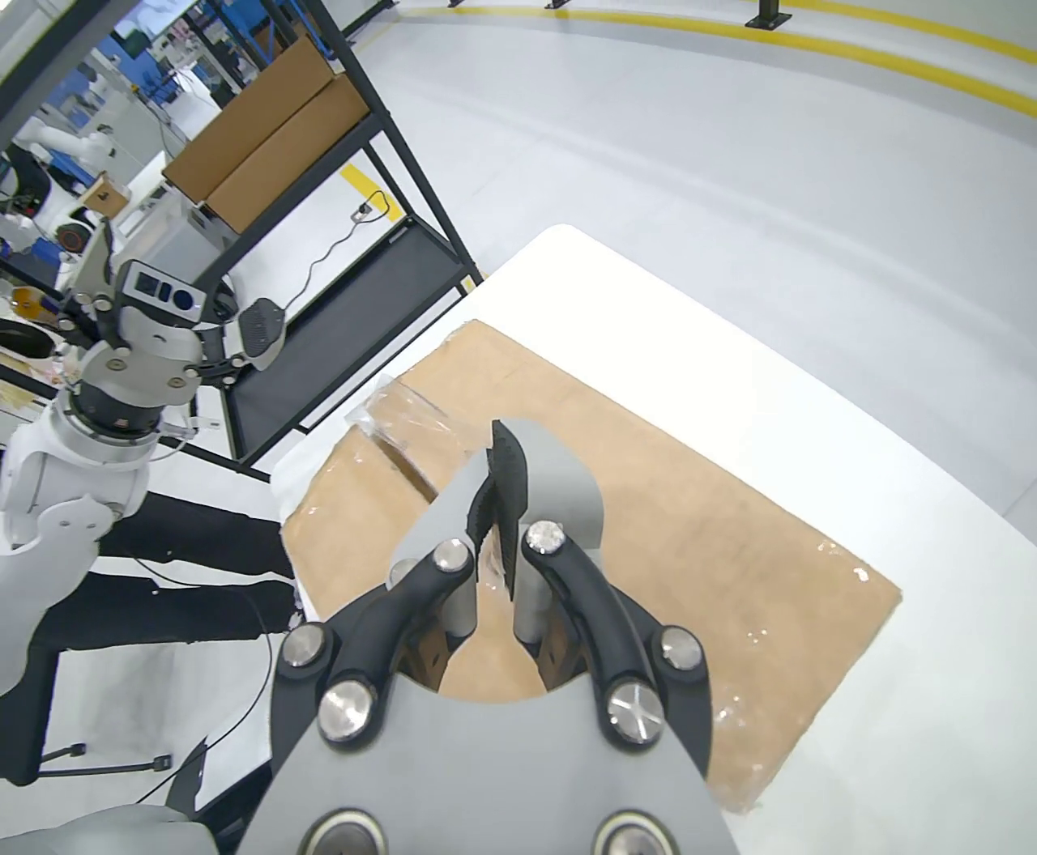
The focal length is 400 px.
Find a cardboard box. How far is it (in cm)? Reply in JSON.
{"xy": [300, 72], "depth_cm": 56.8}
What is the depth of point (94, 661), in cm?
133.0
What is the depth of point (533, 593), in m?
0.082
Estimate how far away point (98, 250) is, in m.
0.218
